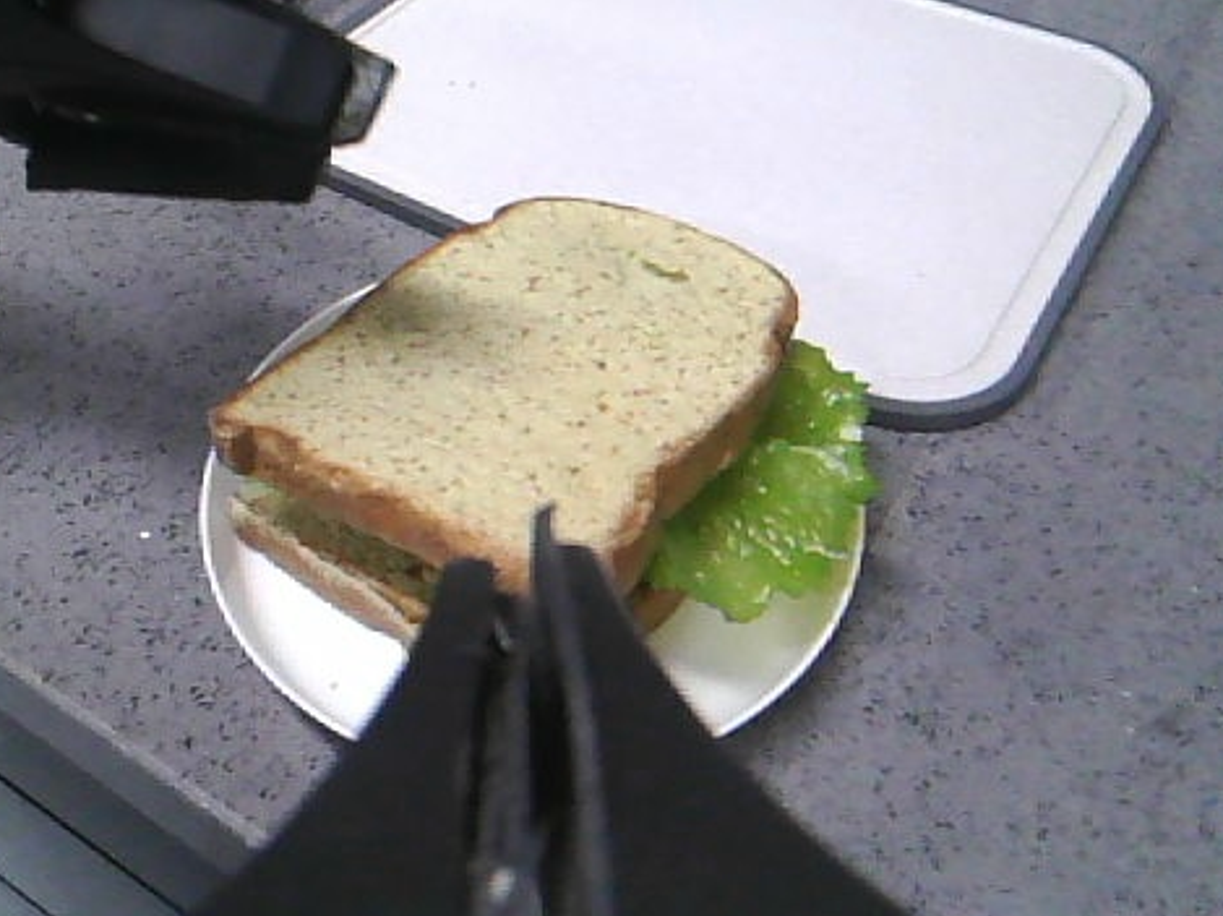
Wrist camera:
To carry something from the lettuce seen at (773, 528) over to the bread seen at (574, 356), which direction in the camera image does the arm travel, right or left?
left

If the arm carries something sideways from the lettuce seen at (773, 528) to the bread seen at (574, 356), which direction does it move across the picture, right or left?
left

If a scanner read this picture from top to bottom, which of the bread seen at (574, 356) or the lettuce seen at (773, 528) would get scanned last?
the lettuce

